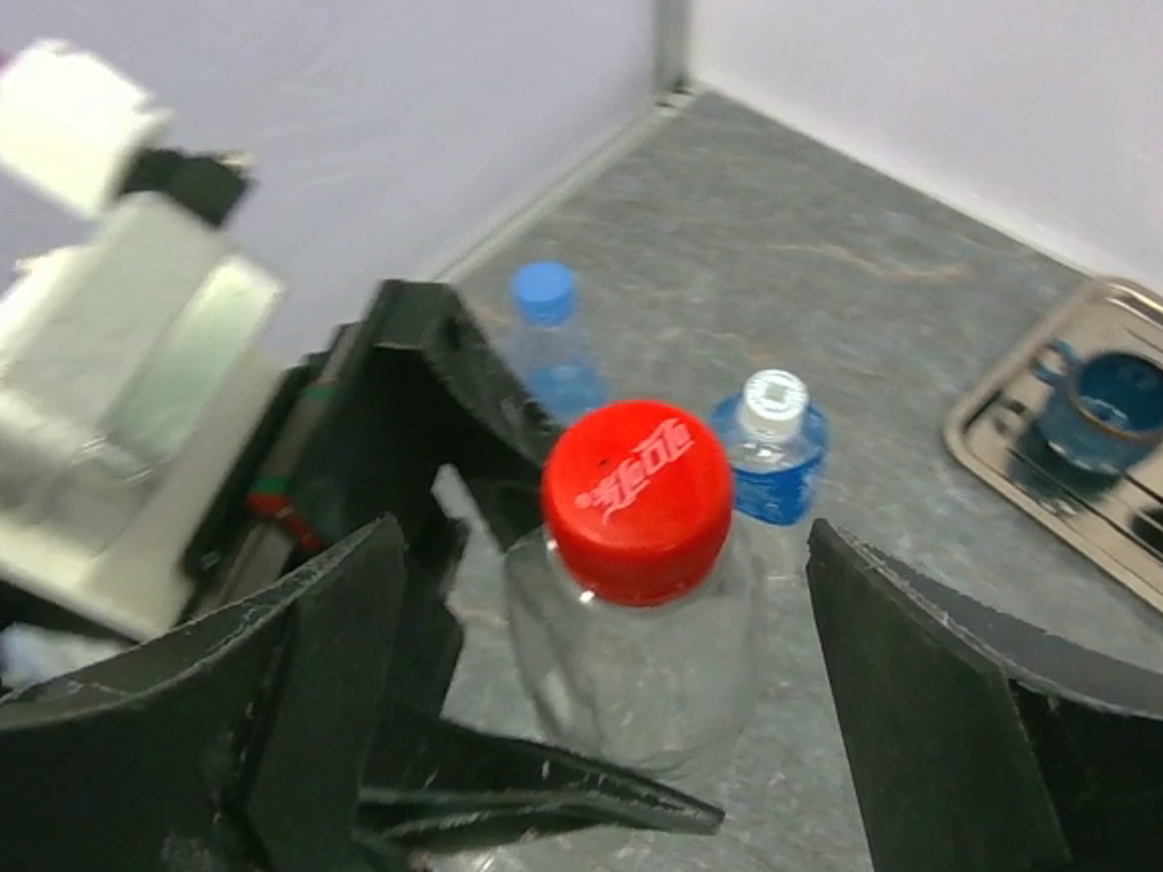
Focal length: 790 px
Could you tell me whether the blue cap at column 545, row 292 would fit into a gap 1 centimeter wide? nope
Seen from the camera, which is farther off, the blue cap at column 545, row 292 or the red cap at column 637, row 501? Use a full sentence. Measured from the camera, the farther of the blue cap at column 545, row 292 and the red cap at column 637, row 501 is the blue cap.
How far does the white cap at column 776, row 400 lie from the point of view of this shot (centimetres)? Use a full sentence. From the viewpoint of this photo, the white cap at column 776, row 400 is 39.1 centimeters away.
